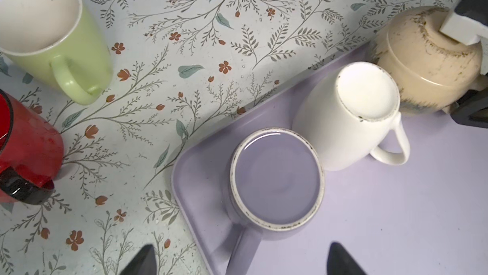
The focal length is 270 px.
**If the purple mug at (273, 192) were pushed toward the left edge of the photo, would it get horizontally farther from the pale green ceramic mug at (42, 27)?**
no

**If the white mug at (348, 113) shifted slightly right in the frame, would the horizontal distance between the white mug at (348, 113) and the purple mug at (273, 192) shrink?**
no

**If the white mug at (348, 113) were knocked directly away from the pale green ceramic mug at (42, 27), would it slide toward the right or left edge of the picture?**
right

